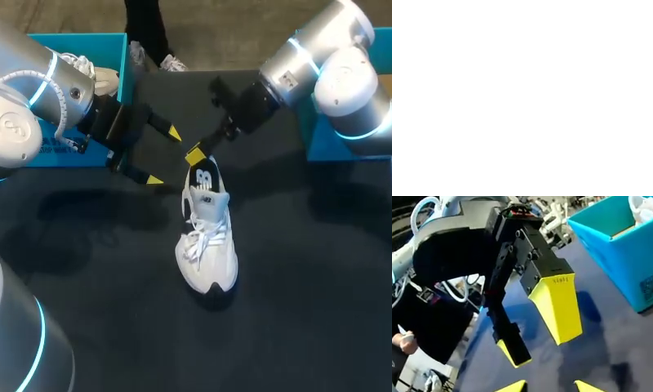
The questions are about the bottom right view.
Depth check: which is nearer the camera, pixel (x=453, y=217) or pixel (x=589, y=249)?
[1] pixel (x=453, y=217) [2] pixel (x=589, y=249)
[1] pixel (x=453, y=217)
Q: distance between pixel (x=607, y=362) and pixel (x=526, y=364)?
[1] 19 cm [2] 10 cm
[1] 19 cm
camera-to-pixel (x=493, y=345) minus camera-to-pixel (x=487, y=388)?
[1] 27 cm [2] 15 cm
[2] 15 cm
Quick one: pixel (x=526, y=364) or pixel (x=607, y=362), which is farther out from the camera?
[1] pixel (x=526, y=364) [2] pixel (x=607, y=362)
[1] pixel (x=526, y=364)
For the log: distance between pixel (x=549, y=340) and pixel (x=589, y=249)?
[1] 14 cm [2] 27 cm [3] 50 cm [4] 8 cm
[2] 27 cm
